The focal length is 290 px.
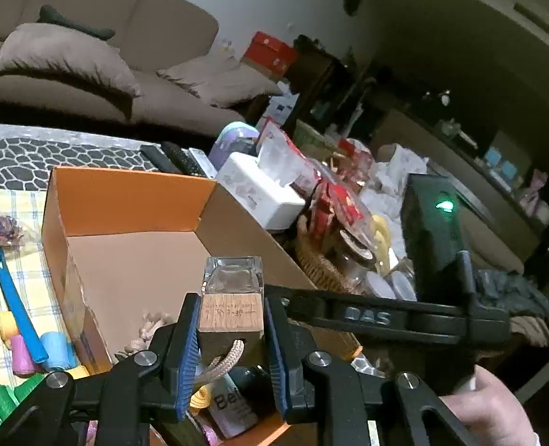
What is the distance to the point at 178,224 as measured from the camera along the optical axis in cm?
41.3

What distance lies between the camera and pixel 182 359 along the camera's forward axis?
0.08m

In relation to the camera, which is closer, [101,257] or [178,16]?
[101,257]

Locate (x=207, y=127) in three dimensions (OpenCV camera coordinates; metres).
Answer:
(-0.296, -0.441, 1.282)

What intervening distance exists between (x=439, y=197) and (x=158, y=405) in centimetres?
17.4

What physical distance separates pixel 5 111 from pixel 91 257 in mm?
782

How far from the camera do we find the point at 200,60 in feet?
4.96

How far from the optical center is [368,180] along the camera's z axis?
791 mm

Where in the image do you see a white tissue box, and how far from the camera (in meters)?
[262, 192], 0.553 meters

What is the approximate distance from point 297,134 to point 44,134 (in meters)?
0.60

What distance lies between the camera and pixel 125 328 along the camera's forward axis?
0.25 metres

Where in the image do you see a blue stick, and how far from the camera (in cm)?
(14, 296), 17.1 cm

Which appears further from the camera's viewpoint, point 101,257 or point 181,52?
point 181,52

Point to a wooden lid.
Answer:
(231, 302)

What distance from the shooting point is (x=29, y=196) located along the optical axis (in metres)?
0.28

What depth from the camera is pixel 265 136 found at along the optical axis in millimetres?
659

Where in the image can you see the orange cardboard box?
[120, 202]

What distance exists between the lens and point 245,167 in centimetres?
57.6

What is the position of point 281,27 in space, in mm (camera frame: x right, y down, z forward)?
(117, -1645, 2109)

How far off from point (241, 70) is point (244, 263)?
62.86 inches

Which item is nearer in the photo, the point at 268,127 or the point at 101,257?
the point at 101,257
